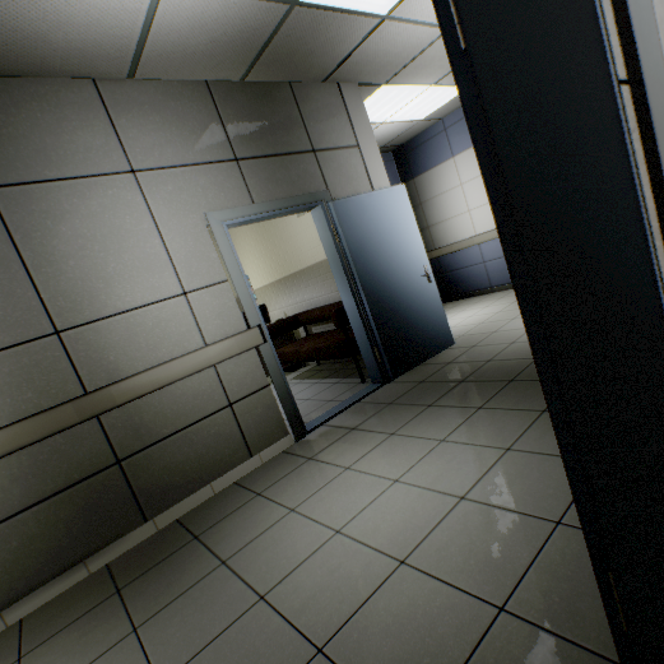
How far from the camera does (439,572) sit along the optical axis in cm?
169

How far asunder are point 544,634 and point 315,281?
543cm

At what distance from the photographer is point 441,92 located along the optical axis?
6.02 m

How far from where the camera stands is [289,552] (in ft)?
7.25

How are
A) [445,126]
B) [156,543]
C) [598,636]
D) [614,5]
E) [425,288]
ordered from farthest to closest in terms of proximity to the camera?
[445,126]
[425,288]
[156,543]
[598,636]
[614,5]

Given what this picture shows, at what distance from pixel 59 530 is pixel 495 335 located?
4.53 metres

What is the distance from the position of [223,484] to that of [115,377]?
3.96ft

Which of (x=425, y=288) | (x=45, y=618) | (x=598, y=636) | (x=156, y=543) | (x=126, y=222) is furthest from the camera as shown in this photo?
(x=425, y=288)

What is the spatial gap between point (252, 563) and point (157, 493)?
1.24 meters

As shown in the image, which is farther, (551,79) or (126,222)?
(126,222)

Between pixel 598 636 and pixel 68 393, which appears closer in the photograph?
pixel 598 636

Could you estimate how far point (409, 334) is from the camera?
4.67 m

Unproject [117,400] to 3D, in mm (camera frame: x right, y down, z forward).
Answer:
(-1536, 499, 2984)

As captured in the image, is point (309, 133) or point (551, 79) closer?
point (551, 79)

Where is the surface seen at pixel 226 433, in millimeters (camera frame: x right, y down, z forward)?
(-888, 866, 3462)

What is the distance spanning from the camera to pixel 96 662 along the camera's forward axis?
6.36 ft

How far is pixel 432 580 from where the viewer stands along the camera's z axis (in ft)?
5.47

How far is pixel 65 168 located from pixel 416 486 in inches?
127

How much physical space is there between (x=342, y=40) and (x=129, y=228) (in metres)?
2.55

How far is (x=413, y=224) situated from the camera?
483 centimetres

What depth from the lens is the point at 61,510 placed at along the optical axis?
2.77m

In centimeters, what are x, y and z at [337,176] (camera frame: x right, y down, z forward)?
(6, -168, 448)

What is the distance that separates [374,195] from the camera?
179 inches
